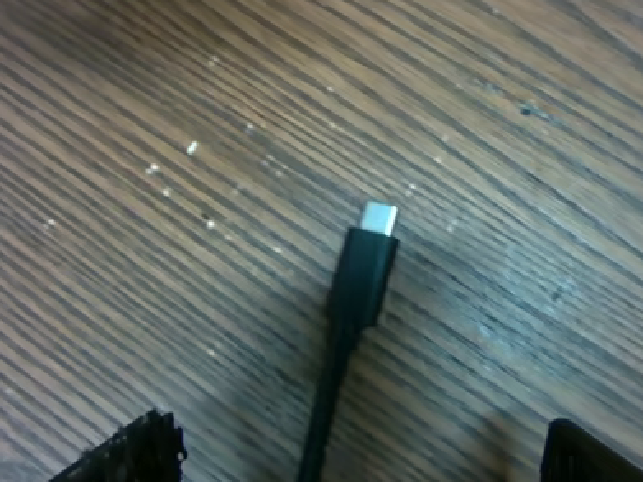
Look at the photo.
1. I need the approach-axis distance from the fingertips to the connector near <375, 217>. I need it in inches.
1.6 inches.
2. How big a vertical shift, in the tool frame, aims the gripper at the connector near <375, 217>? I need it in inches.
Up: 1.1 inches.
